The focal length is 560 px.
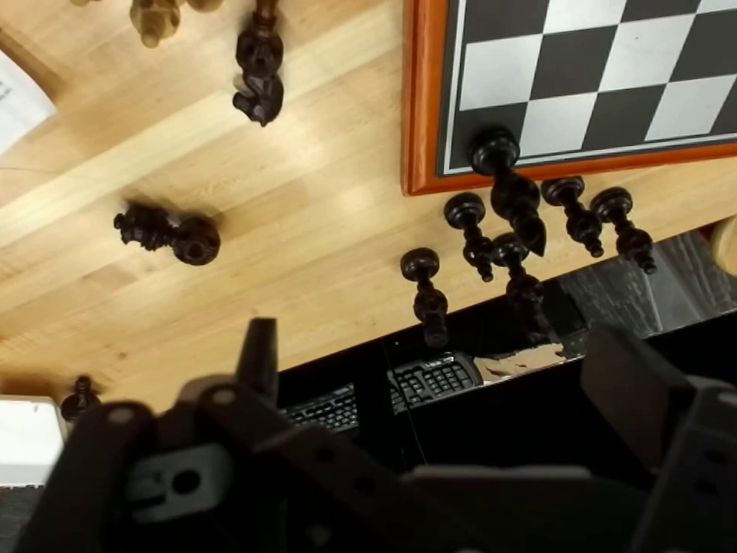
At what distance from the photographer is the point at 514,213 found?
1.053 feet

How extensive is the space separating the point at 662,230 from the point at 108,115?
0.40 m

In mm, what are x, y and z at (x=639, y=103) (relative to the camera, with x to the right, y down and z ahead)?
(153, -98, 332)

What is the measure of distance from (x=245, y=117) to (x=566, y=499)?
0.28m

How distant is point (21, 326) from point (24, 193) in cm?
15.0

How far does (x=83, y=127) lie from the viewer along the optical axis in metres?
0.32

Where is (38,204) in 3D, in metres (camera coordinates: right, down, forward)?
(-0.214, -0.047, 0.351)

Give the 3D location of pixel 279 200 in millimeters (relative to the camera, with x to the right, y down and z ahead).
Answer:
(-60, -51, 374)

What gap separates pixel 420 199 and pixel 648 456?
27.2 centimetres

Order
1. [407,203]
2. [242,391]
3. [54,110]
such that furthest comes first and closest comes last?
[407,203] → [54,110] → [242,391]

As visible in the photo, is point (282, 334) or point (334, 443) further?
point (282, 334)

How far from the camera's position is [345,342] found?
0.51 meters

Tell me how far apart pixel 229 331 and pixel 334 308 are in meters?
0.09

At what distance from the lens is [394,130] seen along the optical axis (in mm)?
345

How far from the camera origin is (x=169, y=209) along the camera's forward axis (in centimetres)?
36.7

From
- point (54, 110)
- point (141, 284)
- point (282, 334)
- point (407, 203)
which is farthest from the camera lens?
point (282, 334)

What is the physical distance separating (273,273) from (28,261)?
17.6cm

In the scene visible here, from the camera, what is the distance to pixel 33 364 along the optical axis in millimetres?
480

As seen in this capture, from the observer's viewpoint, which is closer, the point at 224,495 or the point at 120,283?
the point at 224,495

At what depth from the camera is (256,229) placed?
0.39 m

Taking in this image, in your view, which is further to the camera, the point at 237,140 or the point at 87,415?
the point at 237,140

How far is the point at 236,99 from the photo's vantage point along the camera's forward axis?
0.990ft

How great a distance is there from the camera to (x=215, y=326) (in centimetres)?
46.9
